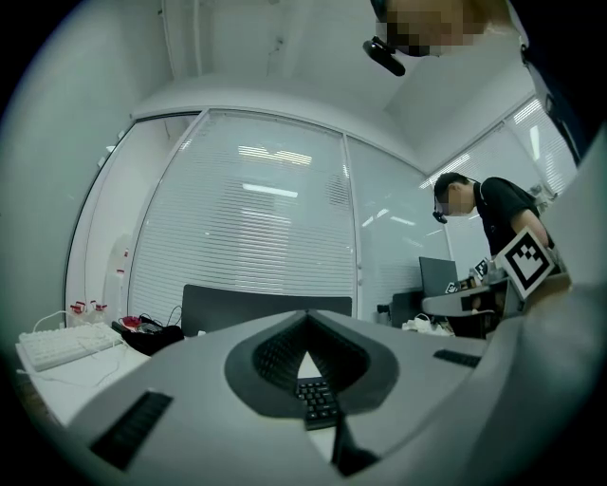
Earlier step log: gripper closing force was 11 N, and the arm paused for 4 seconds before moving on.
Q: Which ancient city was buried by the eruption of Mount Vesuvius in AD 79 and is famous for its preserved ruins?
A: Pompeii
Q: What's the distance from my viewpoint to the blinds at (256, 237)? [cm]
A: roughly 70.1 cm
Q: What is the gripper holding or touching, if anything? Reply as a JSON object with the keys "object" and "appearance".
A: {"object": "keypad-like item at the gripper's tips", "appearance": "black with small rows of keys"}
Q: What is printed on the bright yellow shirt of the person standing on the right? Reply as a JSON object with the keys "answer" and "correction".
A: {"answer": null, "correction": "The shirt of the person standing on the right is black, not bright yellow."}
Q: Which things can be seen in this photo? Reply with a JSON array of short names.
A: ["people", "white keyboard", "small black keypad", "monitors", "window blinds", "glass partition", "black-and-white square marker", "cables", "white desk"]
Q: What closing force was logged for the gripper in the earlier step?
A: The logged closing force was 11 N.
